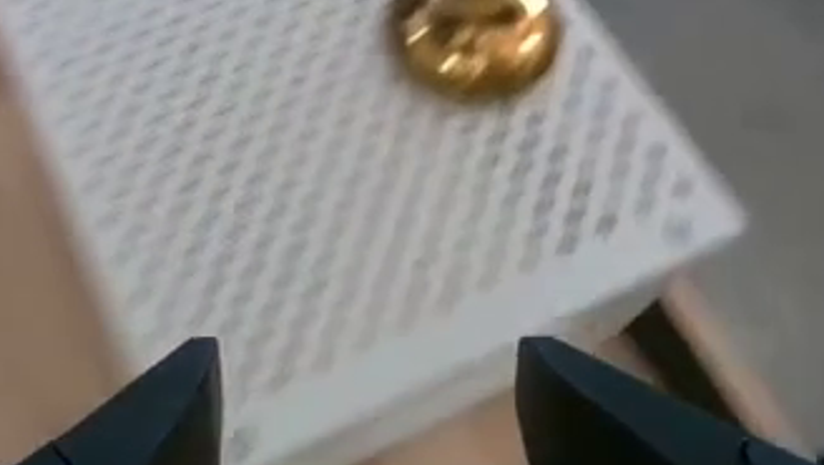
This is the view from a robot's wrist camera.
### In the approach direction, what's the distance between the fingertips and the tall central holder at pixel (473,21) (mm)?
226 mm.

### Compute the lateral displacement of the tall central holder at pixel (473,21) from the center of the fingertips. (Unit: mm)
Right by 51 mm.

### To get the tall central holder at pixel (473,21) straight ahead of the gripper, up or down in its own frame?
Up.

